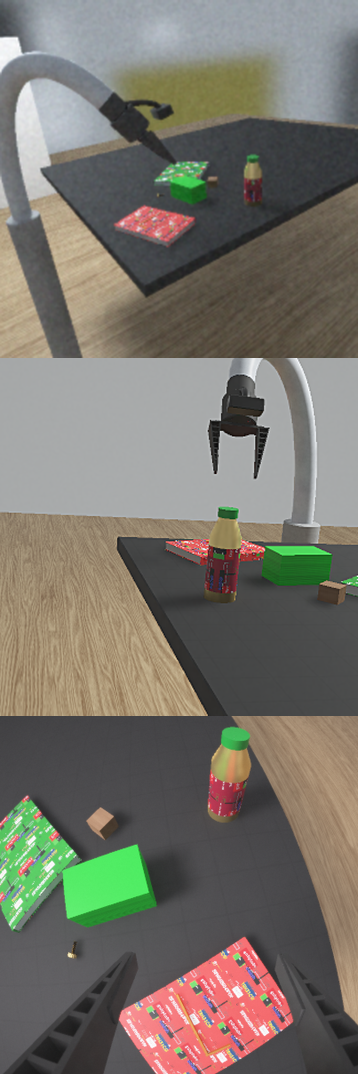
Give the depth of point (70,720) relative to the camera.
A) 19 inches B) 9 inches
A

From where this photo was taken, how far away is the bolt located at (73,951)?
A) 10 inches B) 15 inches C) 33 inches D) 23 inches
A

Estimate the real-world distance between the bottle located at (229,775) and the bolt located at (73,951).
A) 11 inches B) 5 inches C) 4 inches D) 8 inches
A

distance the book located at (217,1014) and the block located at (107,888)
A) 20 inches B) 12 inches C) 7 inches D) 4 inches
C

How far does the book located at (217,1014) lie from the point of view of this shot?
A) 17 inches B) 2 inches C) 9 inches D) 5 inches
C

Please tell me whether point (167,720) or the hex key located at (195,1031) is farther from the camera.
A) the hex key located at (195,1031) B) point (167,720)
B

